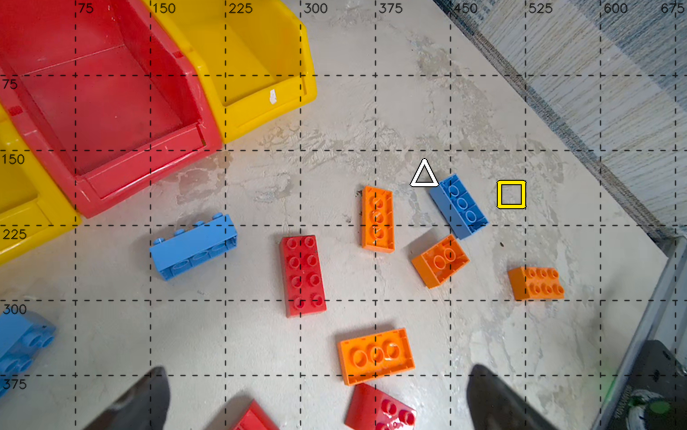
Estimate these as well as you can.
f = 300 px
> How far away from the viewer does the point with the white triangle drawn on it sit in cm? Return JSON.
{"result_cm": 37.4}
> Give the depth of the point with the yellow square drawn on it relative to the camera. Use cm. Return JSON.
{"result_cm": 41.0}
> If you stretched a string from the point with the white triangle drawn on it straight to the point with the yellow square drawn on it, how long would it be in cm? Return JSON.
{"result_cm": 12.6}
